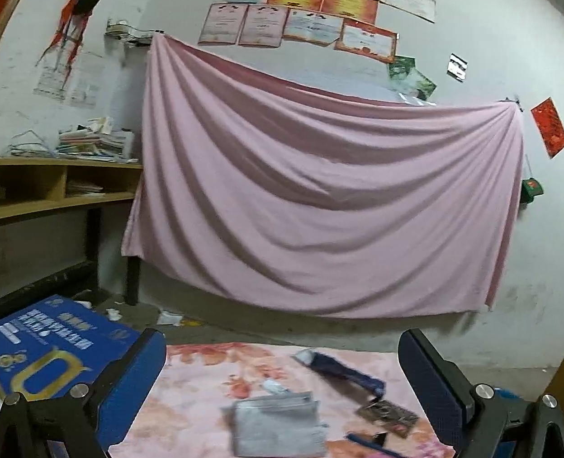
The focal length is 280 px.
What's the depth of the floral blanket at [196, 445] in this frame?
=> approximately 186 mm
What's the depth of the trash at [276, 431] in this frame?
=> approximately 203 mm
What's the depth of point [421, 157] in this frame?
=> approximately 1063 mm
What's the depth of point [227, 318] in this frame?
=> approximately 1256 mm
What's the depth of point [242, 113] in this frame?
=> approximately 1071 mm
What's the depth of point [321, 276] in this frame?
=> approximately 1116 mm
